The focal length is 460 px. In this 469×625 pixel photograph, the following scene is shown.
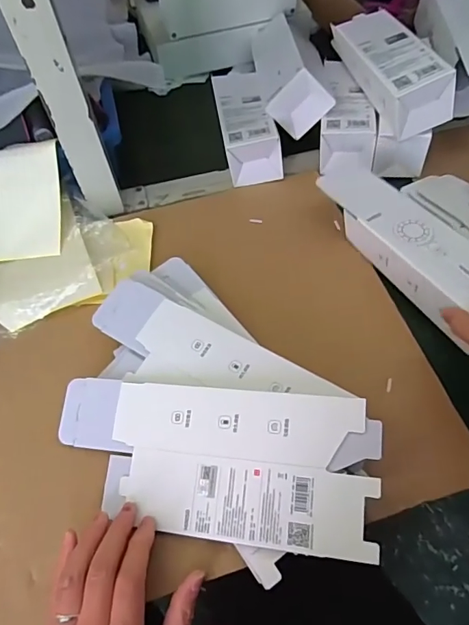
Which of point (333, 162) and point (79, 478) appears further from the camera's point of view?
point (333, 162)

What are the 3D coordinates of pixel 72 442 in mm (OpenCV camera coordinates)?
(-148, 119, 417)

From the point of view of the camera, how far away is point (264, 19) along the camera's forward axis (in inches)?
28.44

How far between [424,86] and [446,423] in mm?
345

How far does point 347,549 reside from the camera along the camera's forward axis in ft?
1.089

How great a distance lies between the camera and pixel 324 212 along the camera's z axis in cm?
55.3

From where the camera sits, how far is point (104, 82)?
611 mm

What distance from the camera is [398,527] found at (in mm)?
1031

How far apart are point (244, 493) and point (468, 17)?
615 millimetres

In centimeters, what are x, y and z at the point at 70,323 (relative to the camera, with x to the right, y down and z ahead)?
(-17.6, 1.3, 49.4)

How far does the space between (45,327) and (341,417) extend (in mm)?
322

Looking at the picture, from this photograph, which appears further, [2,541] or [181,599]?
[2,541]

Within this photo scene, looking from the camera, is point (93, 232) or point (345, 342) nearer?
point (345, 342)

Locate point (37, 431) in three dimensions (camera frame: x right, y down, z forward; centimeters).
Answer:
(-18.5, 11.2, 43.0)

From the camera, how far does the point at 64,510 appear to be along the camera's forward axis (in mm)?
392

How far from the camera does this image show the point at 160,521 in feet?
1.216

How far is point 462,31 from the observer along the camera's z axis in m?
0.560

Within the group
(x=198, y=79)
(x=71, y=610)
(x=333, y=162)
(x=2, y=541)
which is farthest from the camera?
(x=198, y=79)

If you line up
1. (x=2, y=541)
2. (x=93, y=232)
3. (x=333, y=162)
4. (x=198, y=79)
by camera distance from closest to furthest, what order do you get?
1. (x=2, y=541)
2. (x=93, y=232)
3. (x=333, y=162)
4. (x=198, y=79)

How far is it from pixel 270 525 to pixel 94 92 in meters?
0.561

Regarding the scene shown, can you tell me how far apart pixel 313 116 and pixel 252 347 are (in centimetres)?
32.3

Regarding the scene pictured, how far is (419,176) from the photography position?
0.590m

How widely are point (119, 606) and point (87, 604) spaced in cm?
2.3
